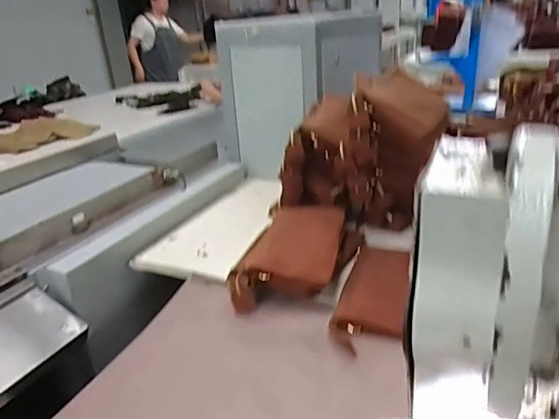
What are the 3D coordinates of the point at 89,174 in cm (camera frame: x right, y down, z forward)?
(-52.3, -9.7, 127.4)

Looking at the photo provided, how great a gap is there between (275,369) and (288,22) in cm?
88.1

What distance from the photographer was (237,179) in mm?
1303

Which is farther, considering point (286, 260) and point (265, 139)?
point (265, 139)

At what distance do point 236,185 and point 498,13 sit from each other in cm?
158.4

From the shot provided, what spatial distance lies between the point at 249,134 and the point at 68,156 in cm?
55.9

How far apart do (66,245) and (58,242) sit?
0.62 inches

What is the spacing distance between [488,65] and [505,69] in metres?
0.099

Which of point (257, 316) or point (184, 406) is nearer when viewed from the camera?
point (184, 406)

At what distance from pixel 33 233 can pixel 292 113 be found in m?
0.723

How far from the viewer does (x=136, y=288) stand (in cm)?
95.4

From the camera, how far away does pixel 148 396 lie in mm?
598

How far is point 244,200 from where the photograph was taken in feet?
4.066

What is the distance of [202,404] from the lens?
604 mm

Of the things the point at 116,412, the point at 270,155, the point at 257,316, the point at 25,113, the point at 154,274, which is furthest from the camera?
the point at 25,113

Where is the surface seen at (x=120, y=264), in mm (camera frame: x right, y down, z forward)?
(-315, 109, 917)

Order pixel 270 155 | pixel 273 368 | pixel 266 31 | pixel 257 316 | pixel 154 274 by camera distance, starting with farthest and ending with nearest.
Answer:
pixel 270 155
pixel 266 31
pixel 154 274
pixel 257 316
pixel 273 368

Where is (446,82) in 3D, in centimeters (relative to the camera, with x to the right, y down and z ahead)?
(91.6, -69.8, 252.1)

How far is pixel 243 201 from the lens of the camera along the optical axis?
123.5 centimetres

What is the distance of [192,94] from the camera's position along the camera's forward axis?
280.6cm

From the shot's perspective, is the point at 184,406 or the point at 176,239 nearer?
the point at 184,406

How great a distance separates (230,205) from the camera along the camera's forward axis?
1206 millimetres

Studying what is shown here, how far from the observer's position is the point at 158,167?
113.9 centimetres
